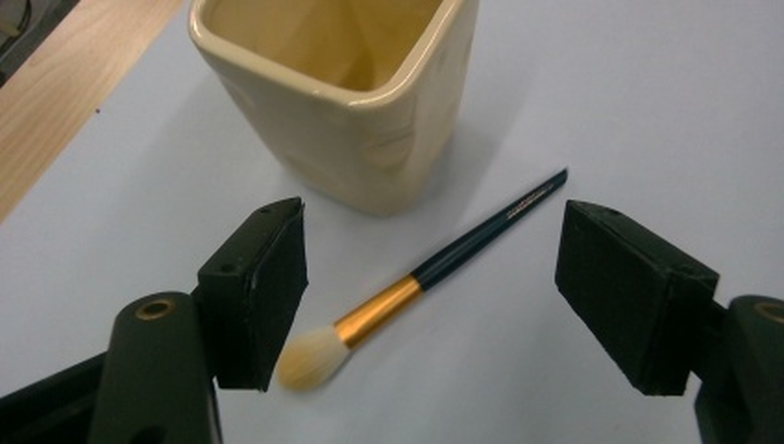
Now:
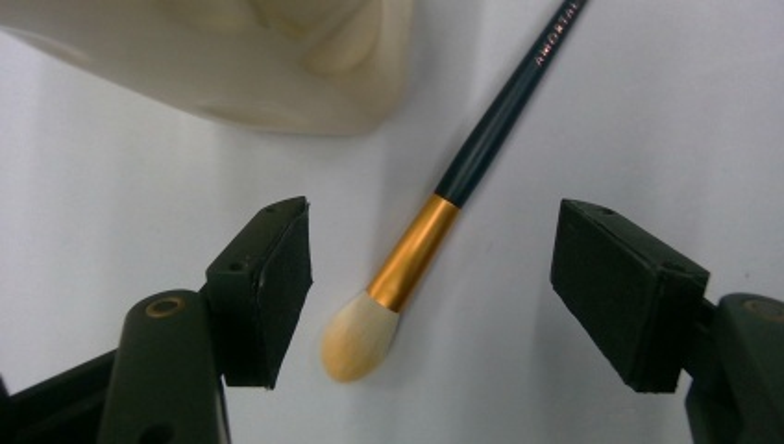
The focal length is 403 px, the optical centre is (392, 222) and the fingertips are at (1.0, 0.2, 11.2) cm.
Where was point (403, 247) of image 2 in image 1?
[372, 303]
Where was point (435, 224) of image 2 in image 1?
[401, 296]
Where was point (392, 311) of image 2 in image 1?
[346, 346]
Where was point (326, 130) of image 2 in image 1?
[353, 202]
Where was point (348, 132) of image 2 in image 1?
[367, 210]
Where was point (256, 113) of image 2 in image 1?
[315, 170]
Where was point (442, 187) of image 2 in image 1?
[416, 271]
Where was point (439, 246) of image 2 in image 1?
[398, 313]
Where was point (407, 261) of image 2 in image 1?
[370, 315]
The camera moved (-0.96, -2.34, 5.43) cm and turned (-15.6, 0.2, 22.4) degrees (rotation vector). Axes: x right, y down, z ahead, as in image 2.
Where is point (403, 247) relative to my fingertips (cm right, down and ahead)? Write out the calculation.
In image 1: (372, 303)
Lens distortion: small
With the camera's turn undone = (372, 303) rotated by (15.6, -0.2, -22.4) degrees = (382, 197)
Disparity in y = 197 − 247 = -50 px
Pixels from centre = 197 − 222 = -25 px
Depth = (focal length × move down − pixels from centre × move ahead) ÷ disparity = (403 × (-2.34) − (-25) × 5.43) ÷ (-50) = (-943.02 − (-135.75)) ÷ (-50) = -807.27 ÷ (-50) = 16.1 cm
Right of the camera = (x − centre x) × depth ÷ focal length = (403 − 392) × 16.1 ÷ 403 = 0.4 cm
Down from the camera = (y − centre y) × depth ÷ focal length = (247 − 222) × 16.1 ÷ 403 = 1.0 cm
Offset = (right, down, depth) − fingertips = (0.4, 1.0, 16.1) − (1.0, 0.2, 11.2) = (-0.6, 0.8, 4.9) cm
Between the fingers? no
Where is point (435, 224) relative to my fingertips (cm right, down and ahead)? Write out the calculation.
In image 1: (401, 296)
Lens distortion: small
With the camera's turn undone = (401, 296) rotated by (15.6, -0.2, -22.4) degrees = (406, 179)
Disparity in y = 179 − 224 = -45 px
Pixels from centre = 179 − 222 = -43 px
Depth = (focal length × move down − pixels from centre × move ahead) ÷ disparity = (403 × (-2.34) − (-43) × 5.43) ÷ (-45) = (-943.02 − (-233.49)) ÷ (-45) = -709.53 ÷ (-45) = 15.8 cm
Right of the camera = (x − centre x) × depth ÷ focal length = (435 − 392) × 15.8 ÷ 403 = 1.7 cm
Down from the camera = (y − centre y) × depth ÷ focal length = (224 − 222) × 15.8 ÷ 403 = 0.1 cm
Offset = (right, down, depth) − fingertips = (1.7, 0.1, 15.8) − (1.0, 0.2, 11.2) = (0.7, -0.1, 4.6) cm
Between the fingers? no
